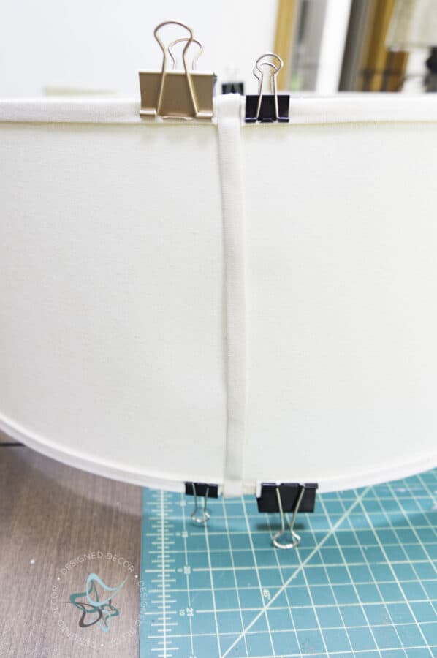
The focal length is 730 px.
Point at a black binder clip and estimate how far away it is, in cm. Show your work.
Pixel: (270, 100)
Edges: (266, 122), (269, 53)
Size in the image = sqrt((269 - 266)^2 + (122 - 53)^2) = 69 px
Actual size: about 3.0 cm
Depth = focal length * actual size / size in the image = 730 * 3.0 / 69 = 31.7 cm
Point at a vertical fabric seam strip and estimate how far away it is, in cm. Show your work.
Pixel: (234, 287)
Edges: (231, 94), (237, 495)
Size in the image = sqrt((237 - 231)^2 + (495 - 94)^2) = 401 px
Actual size: about 19.0 cm
Depth = focal length * actual size / size in the image = 730 * 19.0 / 401 = 34.6 cm
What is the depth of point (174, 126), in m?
0.321
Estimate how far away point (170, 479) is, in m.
0.412
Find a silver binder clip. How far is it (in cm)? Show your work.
Pixel: (177, 84)
Edges: (169, 20), (181, 118)
Size in the image = sqrt((181 - 169)^2 + (118 - 20)^2) = 99 px
Actual size: about 4.3 cm
Depth = focal length * actual size / size in the image = 730 * 4.3 / 99 = 31.7 cm
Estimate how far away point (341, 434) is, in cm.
39.5
